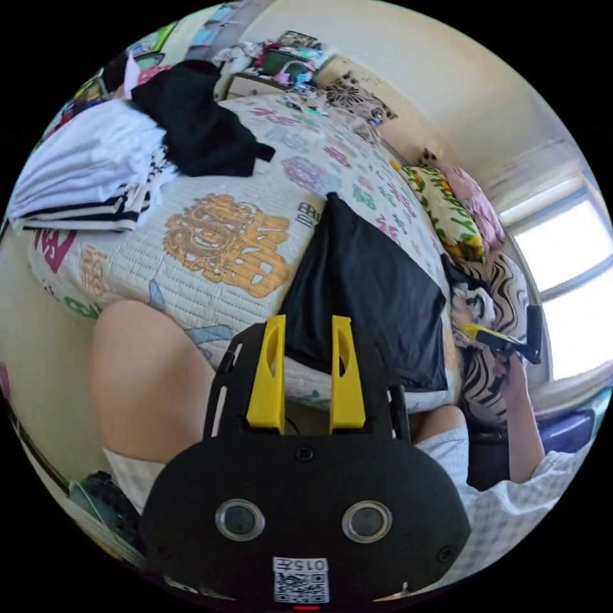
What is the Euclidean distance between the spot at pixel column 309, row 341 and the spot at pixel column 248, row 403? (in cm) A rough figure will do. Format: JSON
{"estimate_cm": 20}
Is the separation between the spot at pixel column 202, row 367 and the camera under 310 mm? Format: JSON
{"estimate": true}
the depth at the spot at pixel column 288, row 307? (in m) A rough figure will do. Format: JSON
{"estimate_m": 0.26}
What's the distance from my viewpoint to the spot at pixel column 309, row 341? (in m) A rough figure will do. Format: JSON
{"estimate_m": 0.27}
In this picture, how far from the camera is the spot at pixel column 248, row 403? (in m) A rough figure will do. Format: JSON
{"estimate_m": 0.07}
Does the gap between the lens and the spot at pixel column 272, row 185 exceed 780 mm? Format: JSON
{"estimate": false}
